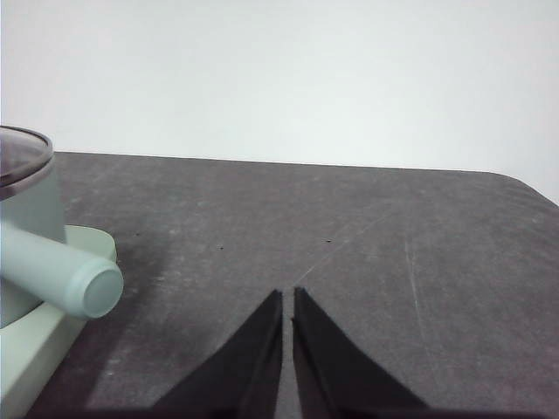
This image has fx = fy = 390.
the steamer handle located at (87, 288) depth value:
19 centimeters
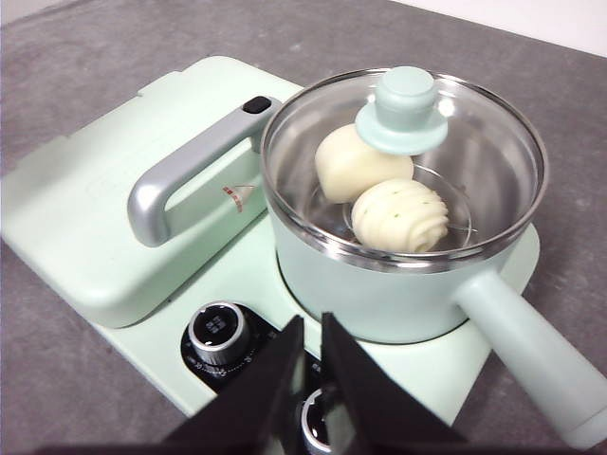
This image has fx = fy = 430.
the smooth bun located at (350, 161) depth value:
27 centimeters
